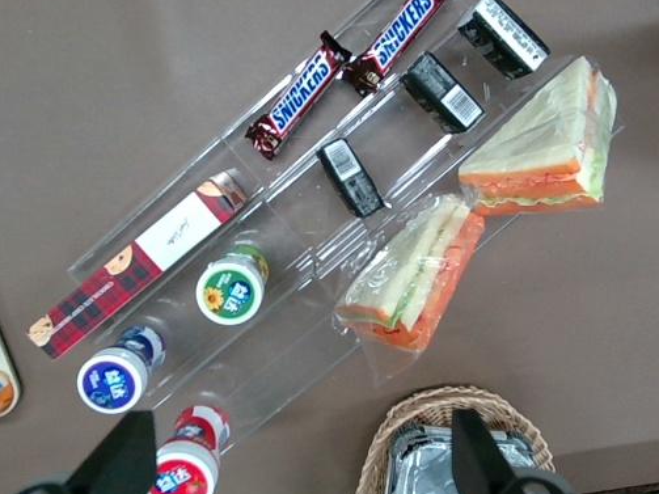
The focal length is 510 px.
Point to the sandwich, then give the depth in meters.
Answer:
(410, 271), 0.368 meters

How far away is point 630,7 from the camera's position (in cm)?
54.3

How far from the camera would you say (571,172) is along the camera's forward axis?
1.066ft

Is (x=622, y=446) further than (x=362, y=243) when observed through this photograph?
Yes

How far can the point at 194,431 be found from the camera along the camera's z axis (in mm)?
419

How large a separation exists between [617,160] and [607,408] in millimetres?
310

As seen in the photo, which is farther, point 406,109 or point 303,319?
point 303,319

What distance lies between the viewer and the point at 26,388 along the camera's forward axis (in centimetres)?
62.1

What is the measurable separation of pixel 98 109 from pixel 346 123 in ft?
0.906

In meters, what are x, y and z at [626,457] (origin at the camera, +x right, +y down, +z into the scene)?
(0.384, 0.273, 0.641)

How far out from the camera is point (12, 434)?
63.2cm

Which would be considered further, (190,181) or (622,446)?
(622,446)

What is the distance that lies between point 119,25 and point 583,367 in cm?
67.4

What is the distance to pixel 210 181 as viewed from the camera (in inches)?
18.55

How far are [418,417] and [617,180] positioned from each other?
36.3 cm

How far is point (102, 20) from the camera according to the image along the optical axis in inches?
21.48

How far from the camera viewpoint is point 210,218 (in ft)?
1.554

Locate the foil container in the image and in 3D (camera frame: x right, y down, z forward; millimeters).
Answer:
(425, 490), at (104, 265, 547)

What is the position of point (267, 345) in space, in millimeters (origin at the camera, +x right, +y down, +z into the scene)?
(-74, 118, 610)
